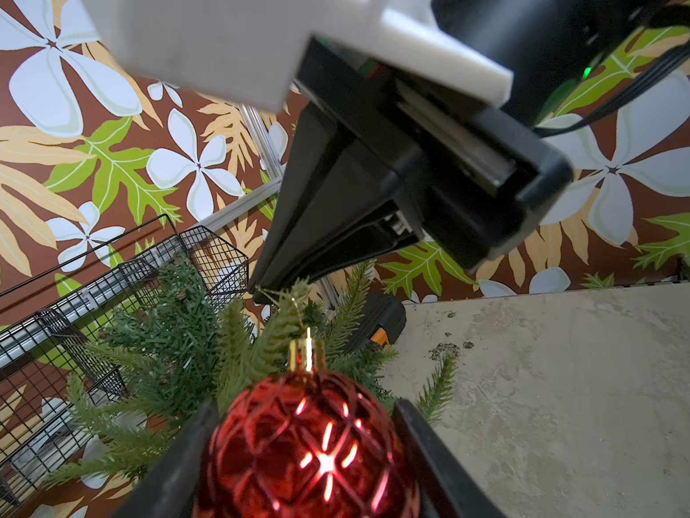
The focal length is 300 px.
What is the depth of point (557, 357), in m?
0.465
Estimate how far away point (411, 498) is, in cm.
6.3
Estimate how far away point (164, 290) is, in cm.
18.7
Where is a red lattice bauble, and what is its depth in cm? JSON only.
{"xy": [304, 454], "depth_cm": 6.2}
